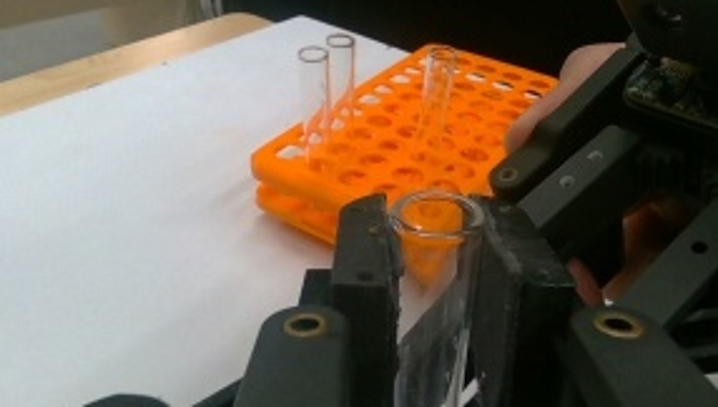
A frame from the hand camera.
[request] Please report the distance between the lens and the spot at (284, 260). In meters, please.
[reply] Roughly 0.315 m from the viewpoint.
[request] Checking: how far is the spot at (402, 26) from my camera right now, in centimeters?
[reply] Close to 131.4 cm.
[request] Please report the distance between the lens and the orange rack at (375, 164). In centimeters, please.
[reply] I'd estimate 32.1 cm.
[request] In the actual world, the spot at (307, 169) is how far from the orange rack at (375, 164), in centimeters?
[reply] I get 4.2 cm.
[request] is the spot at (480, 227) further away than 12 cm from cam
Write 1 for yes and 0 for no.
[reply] 0
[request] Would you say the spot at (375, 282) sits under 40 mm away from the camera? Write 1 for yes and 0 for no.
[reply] 0
